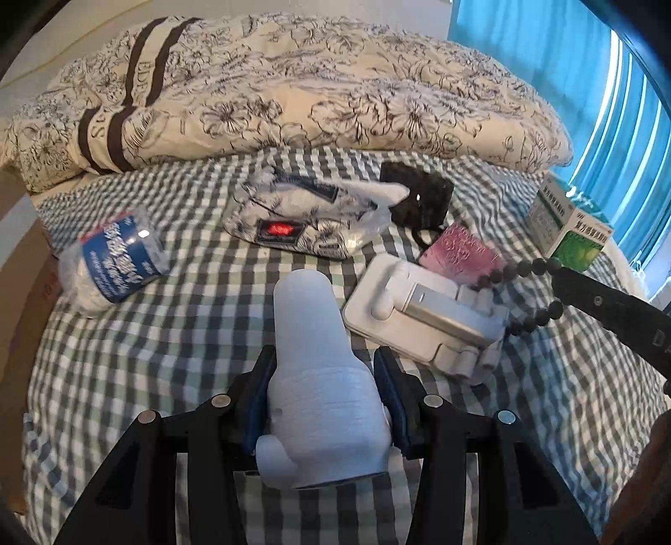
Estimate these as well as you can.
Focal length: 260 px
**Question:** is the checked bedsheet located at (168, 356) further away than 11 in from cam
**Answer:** No

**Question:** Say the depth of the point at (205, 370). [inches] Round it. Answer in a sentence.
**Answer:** It's 5 in away.

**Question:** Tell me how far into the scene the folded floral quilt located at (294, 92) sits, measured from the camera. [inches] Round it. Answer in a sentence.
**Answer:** The folded floral quilt located at (294, 92) sits about 12 in away.

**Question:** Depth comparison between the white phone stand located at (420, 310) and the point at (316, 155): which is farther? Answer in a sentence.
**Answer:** The point at (316, 155), it's more distant.

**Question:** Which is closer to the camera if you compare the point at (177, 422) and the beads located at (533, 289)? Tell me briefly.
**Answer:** The point at (177, 422), by the look of it.

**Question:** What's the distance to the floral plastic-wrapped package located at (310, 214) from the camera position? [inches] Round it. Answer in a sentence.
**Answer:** That's 7 in.

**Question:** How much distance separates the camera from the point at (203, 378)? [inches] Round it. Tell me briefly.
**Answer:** Depth: 5 in.

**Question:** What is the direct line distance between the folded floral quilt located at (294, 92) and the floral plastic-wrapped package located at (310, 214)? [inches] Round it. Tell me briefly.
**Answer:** Roughly 10 in in a straight line.

